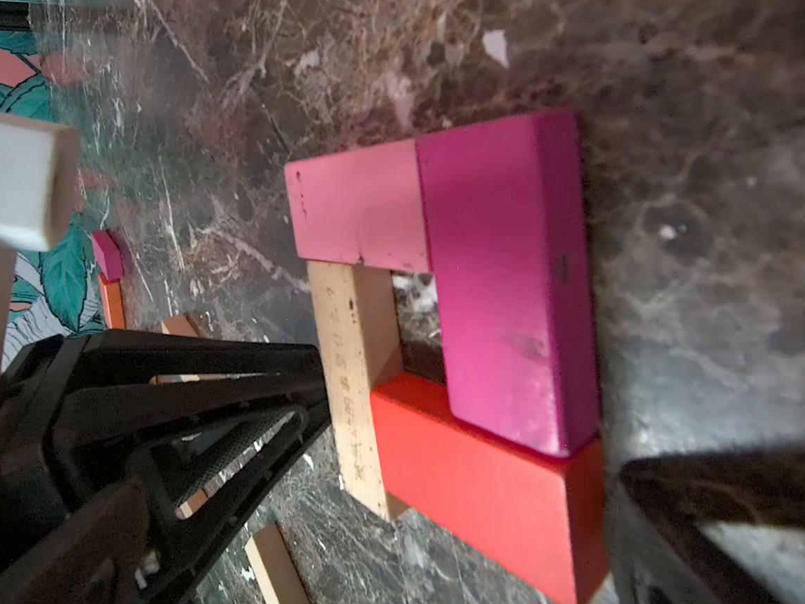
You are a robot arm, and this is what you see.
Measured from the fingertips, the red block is 3 centimetres away.
